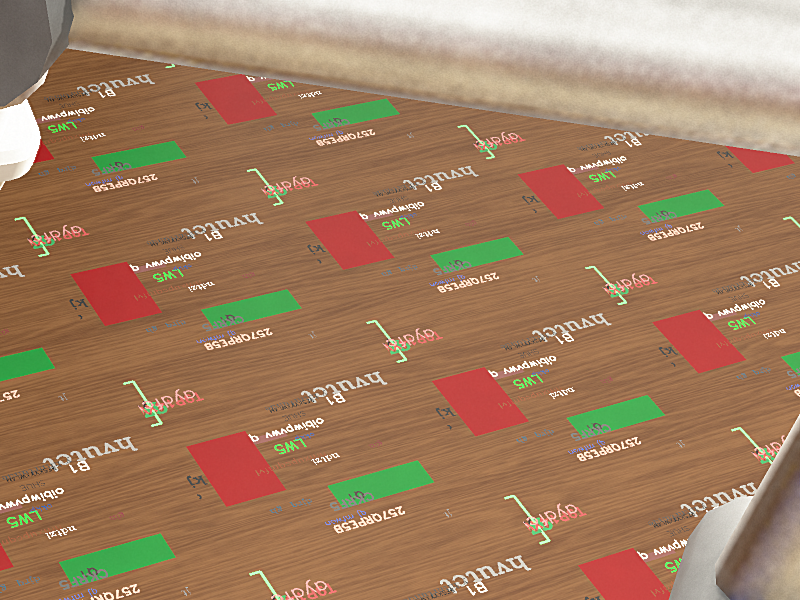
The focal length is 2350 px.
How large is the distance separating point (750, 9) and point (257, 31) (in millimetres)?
206

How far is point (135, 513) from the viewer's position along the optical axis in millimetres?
2313

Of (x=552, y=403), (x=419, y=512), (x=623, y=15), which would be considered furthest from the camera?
(x=552, y=403)

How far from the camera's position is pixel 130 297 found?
256.6 cm

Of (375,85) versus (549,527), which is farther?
(549,527)

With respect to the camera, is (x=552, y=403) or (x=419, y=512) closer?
(x=419, y=512)

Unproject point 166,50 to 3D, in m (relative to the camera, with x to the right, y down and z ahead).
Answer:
(-0.101, -0.107, 1.013)

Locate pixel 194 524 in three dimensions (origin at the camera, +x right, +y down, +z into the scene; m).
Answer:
(-0.202, 0.221, 2.313)

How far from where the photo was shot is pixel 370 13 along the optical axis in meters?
0.98

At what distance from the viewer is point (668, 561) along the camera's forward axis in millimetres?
2374

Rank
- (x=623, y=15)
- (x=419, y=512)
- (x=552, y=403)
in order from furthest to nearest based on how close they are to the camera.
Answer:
(x=552, y=403) > (x=419, y=512) > (x=623, y=15)

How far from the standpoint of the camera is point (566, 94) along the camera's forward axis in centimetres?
98.6

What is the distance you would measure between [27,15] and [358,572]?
137.1 cm

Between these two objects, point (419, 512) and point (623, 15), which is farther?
point (419, 512)

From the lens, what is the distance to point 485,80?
98.9 cm

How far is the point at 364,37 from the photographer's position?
3.237 feet

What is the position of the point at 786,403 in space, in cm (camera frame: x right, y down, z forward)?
(42.7, 11.4, 259.5)

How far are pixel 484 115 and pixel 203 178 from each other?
0.40m

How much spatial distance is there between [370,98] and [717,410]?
2.124ft

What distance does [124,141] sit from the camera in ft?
9.14

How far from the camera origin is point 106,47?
1024mm

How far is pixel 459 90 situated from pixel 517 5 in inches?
1.83

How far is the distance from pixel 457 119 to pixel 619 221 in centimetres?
25.8
